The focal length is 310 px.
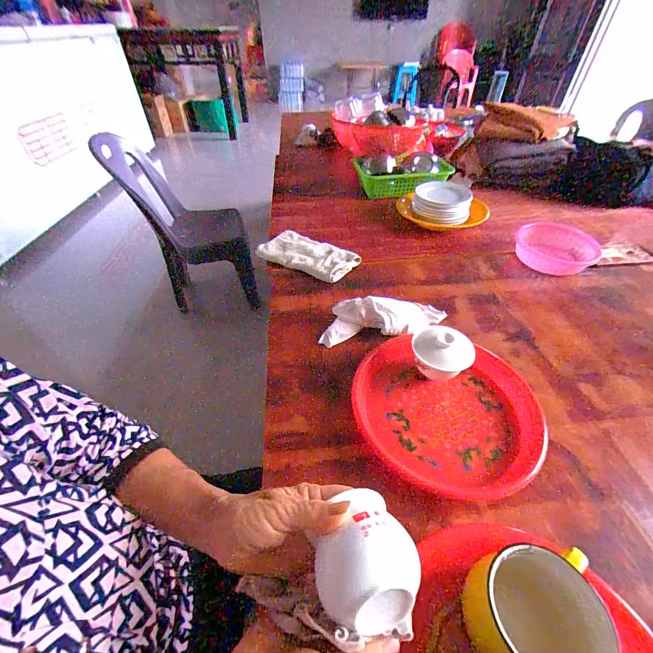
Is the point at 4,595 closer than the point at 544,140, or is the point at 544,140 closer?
the point at 4,595

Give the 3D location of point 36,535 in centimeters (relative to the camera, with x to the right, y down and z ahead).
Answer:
(-18.2, 13.2, 19.7)

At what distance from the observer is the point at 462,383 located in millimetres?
497

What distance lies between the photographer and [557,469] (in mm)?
397

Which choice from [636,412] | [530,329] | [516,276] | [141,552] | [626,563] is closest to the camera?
[141,552]

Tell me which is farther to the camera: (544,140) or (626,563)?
(544,140)

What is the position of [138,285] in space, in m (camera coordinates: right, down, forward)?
(-1.140, -0.250, 1.895)

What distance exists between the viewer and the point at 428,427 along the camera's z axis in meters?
0.440

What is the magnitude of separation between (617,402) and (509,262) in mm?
394

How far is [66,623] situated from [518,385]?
54.8 centimetres

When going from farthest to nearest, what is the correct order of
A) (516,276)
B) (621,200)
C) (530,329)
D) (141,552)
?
(621,200), (516,276), (530,329), (141,552)

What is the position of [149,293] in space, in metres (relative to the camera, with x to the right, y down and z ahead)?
(-1.076, -0.198, 1.899)

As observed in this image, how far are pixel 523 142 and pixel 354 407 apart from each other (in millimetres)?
1090

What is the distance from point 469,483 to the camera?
0.375m

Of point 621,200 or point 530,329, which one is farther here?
point 621,200

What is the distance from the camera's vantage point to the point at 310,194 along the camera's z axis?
1071 millimetres

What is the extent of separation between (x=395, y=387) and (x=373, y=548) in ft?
0.950

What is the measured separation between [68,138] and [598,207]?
275.9 centimetres

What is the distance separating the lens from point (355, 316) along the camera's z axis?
57.6cm

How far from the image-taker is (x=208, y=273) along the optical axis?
3.764ft

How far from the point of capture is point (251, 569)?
0.241 meters

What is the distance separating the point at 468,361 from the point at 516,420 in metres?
0.106

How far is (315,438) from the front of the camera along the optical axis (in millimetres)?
440
